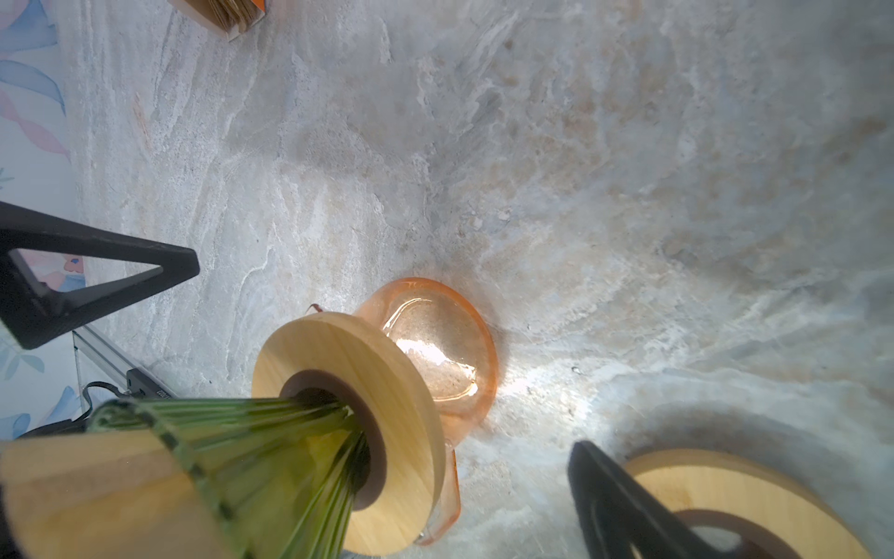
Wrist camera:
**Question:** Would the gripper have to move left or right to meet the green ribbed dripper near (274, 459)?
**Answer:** Left

